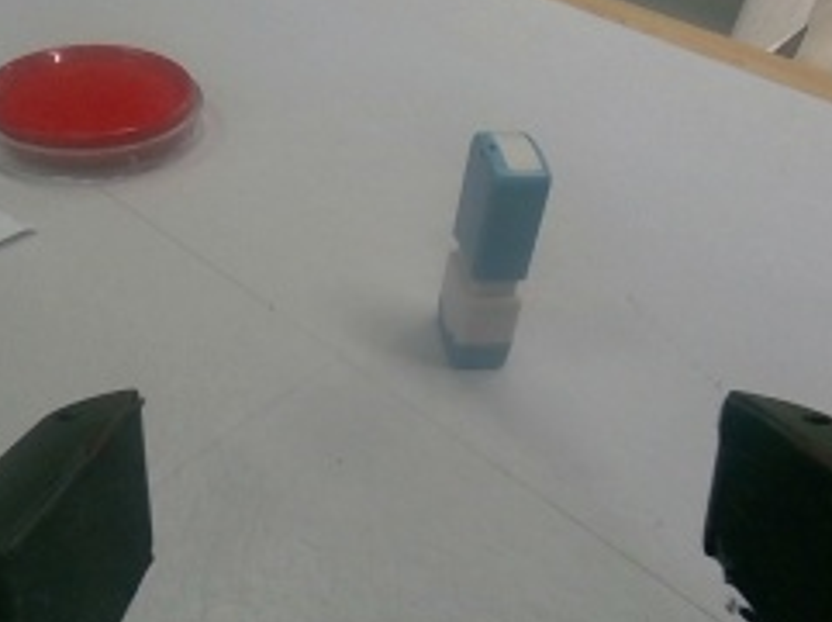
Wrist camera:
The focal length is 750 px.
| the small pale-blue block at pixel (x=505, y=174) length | 0.036 metres |
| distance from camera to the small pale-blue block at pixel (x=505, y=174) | 0.171 metres |
